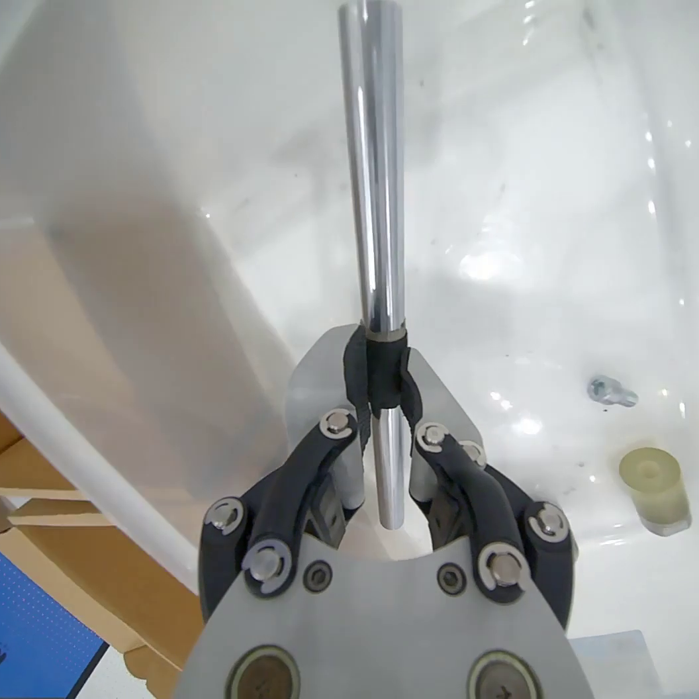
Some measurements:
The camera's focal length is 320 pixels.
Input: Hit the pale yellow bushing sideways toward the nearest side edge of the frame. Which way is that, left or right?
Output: right
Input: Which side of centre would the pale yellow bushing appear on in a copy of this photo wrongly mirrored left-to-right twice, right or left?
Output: right
